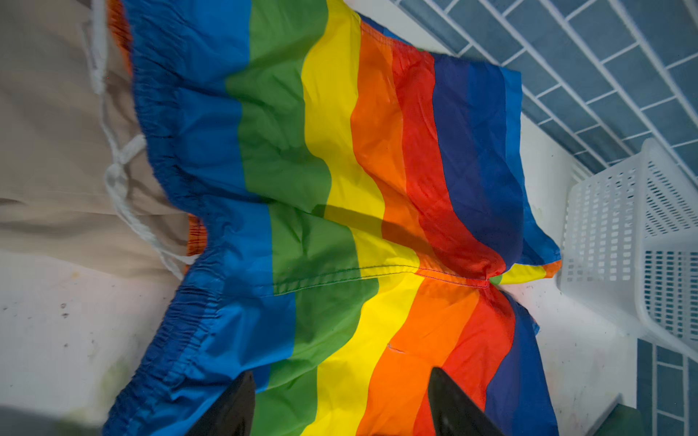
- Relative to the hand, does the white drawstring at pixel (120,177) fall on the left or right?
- Left.
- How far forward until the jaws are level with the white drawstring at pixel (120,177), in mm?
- 100 millimetres.
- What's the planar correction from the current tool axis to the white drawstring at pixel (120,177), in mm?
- 143 millimetres to the left; 48 millimetres up.
